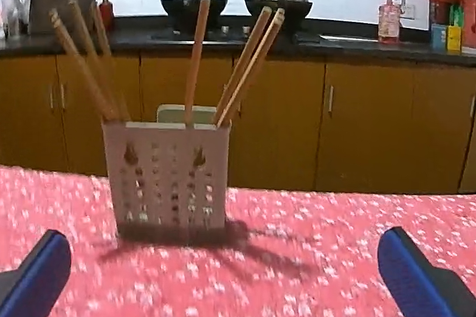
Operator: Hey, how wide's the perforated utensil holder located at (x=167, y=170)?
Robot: Around 129 mm
